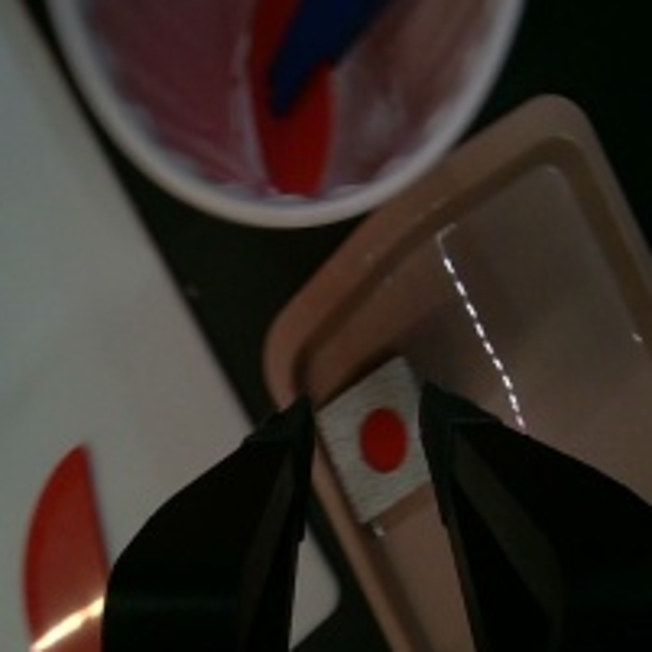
Question: Out of the spot at (x=24, y=332) and the spot at (x=484, y=640), which is closer in?
Answer: The spot at (x=484, y=640).

Question: How far away from the viewer does the spot at (x=193, y=267) sit, in inches? No need to be exact.
Answer: 8 inches.

Question: What's the distance to the spot at (x=348, y=575) from the camera position, in inches? No need to be exact.
Answer: 8 inches.

Question: What's the distance to the spot at (x=514, y=507) from the camera position, in inches? No need to be exact.
Answer: 3 inches.

